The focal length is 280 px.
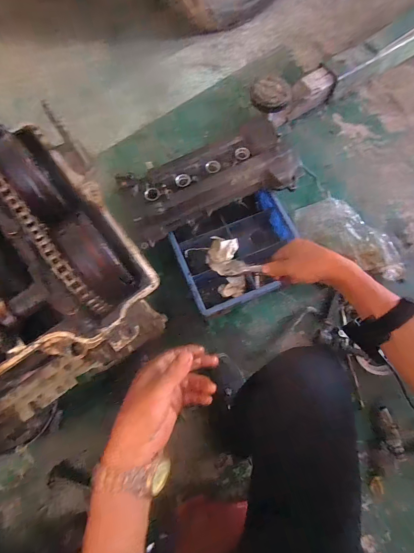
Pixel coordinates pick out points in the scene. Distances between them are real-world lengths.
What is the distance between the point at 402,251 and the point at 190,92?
881 millimetres

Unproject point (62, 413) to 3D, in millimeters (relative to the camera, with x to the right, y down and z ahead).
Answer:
(-370, 354, 695)

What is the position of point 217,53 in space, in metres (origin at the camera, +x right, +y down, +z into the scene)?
(0.037, -0.796, 1.085)

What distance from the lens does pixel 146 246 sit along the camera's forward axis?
73.5 centimetres

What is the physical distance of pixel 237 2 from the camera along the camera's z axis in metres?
1.045

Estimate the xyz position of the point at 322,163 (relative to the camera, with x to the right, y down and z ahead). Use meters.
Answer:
(0.376, -0.358, 0.940)

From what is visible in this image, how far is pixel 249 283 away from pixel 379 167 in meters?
0.562

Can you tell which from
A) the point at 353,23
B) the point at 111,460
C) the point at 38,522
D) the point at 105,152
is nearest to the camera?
the point at 111,460

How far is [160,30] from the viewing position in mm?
1098

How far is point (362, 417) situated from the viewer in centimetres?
67.0

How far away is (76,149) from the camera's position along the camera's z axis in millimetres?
366

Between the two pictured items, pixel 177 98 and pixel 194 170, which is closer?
pixel 194 170

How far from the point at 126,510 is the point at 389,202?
99.3cm

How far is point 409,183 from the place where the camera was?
2.910 feet

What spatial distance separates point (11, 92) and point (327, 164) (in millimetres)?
1082

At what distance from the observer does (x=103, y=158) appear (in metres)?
0.931

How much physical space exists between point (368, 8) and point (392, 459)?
5.158ft

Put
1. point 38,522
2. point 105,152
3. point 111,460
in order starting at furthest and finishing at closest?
1. point 105,152
2. point 38,522
3. point 111,460

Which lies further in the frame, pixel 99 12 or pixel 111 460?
pixel 99 12

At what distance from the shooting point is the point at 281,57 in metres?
1.001

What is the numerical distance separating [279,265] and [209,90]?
88.3 centimetres

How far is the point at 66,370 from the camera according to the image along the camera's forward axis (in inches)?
20.89
